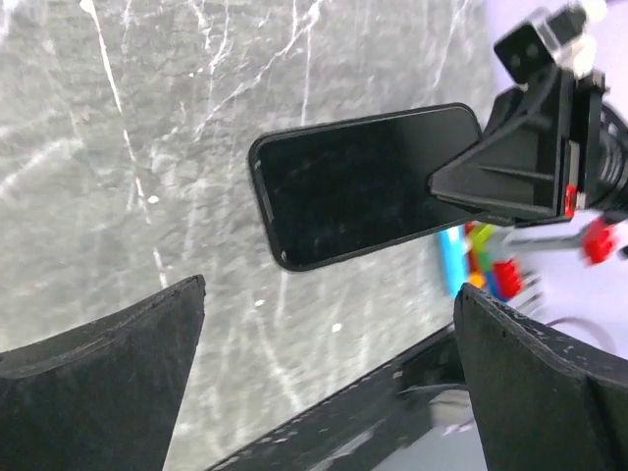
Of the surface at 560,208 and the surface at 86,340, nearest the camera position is the surface at 86,340.
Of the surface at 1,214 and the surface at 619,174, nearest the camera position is the surface at 619,174.
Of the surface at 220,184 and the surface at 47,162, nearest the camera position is the surface at 47,162.
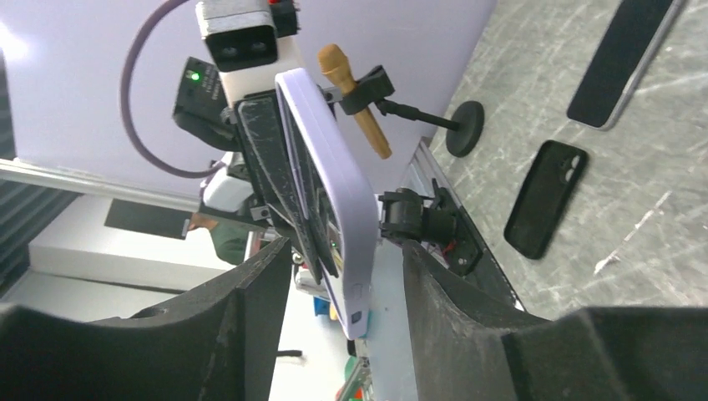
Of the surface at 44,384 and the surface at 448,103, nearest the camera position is the surface at 44,384.
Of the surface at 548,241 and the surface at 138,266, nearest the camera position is the surface at 548,241.
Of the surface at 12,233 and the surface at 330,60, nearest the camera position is the surface at 330,60.
